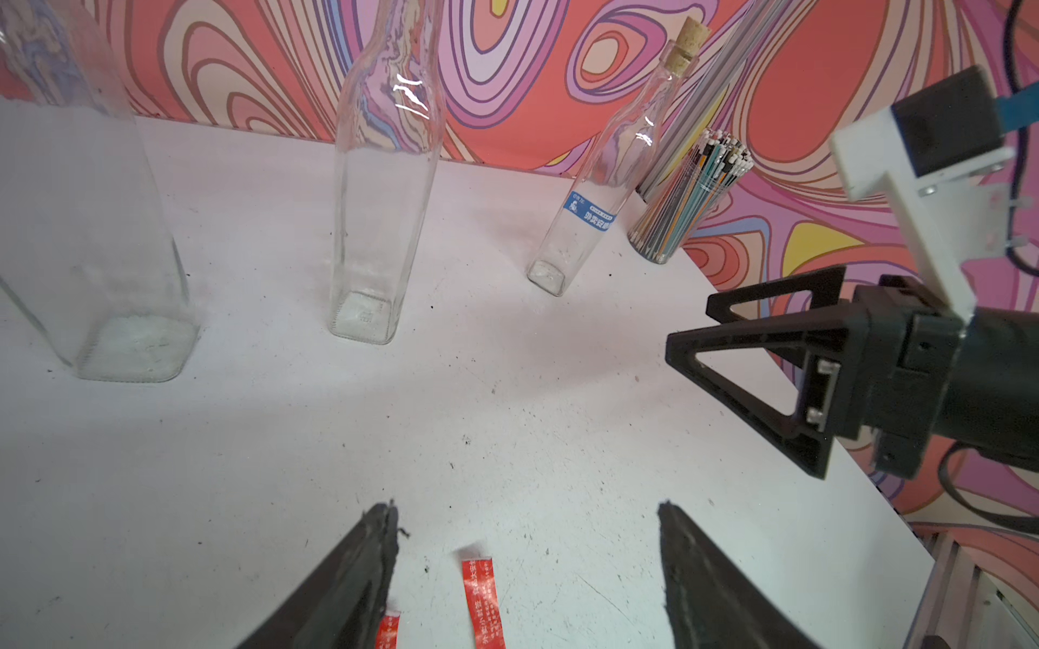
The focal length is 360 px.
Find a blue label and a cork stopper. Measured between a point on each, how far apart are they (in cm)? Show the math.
Blue label: pixel (597, 217), depth ≈ 37.4 cm
Cork stopper: pixel (694, 32), depth ≈ 28.7 cm
Difference in the image plane ≈ 12.8 cm
Depth difference = 37.4 − 28.7 = 8.7 cm
Distance = √(difference in the image plane² + depth difference²) = √(12.8² + 8.7²) = 15.5 cm
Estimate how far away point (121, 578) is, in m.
0.183
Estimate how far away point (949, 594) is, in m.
0.426
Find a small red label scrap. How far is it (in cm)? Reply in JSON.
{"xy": [478, 571], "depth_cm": 24.5}
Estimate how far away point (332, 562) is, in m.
0.073
